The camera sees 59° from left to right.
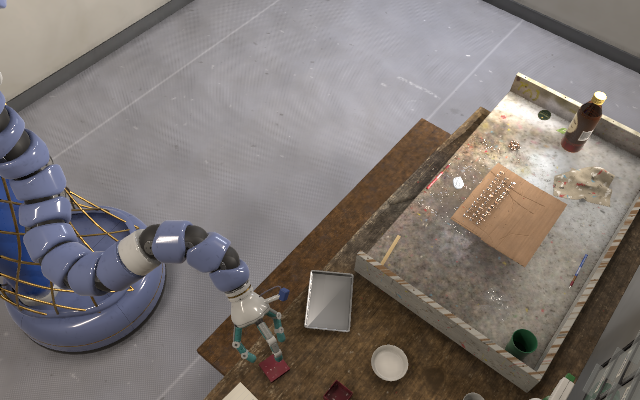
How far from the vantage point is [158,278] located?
7.119 feet

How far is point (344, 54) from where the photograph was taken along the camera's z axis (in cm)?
312.8

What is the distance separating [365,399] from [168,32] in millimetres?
2501

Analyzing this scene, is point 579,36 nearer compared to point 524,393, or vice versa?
point 524,393

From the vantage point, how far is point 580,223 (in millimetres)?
1624

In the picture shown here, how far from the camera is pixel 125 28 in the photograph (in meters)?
3.075

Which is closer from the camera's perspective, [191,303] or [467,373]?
[467,373]

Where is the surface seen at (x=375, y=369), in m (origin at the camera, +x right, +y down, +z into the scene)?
(0.135, 0.413, 1.390)

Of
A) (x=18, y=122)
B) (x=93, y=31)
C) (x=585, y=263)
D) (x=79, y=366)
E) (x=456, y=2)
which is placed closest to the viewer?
(x=18, y=122)

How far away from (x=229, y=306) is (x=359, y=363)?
96.0 centimetres

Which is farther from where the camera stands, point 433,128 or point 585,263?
point 433,128

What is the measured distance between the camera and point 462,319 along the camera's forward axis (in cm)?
144.4

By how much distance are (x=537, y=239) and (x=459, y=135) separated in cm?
44.2

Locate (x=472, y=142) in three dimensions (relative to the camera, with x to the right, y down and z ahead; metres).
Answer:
(0.478, -0.180, 1.788)

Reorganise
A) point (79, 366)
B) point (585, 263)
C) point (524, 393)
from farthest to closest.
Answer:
point (79, 366) → point (585, 263) → point (524, 393)

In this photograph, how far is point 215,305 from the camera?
2.253 metres

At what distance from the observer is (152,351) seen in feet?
7.015

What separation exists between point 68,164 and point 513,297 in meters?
2.065

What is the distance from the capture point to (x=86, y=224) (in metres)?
2.215

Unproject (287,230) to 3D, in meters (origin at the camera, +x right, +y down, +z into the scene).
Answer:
(-0.140, 0.132, 2.463)

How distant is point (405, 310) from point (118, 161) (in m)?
1.706

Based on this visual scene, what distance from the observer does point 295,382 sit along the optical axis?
1375 mm

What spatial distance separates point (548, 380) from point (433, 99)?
5.990 ft
